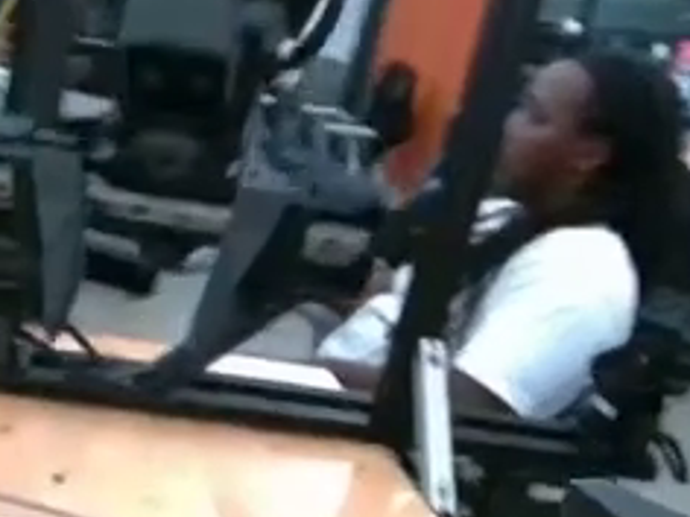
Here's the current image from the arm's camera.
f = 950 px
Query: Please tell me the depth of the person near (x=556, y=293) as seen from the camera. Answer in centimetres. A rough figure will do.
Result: 141cm
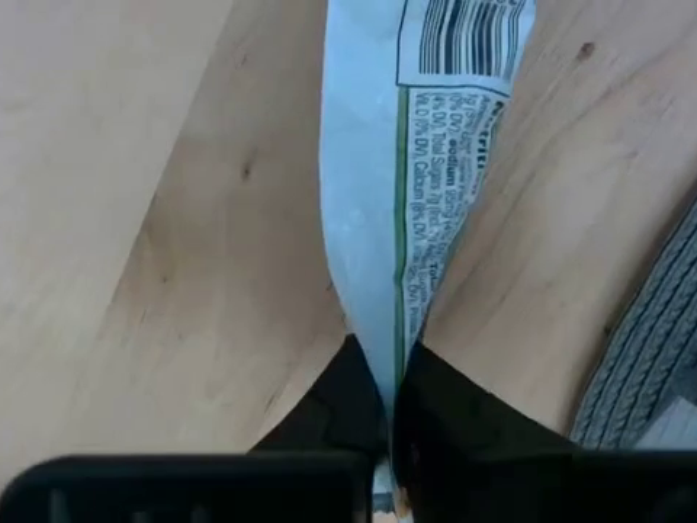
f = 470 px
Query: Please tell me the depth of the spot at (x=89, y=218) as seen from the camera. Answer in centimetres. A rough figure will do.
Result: 11cm
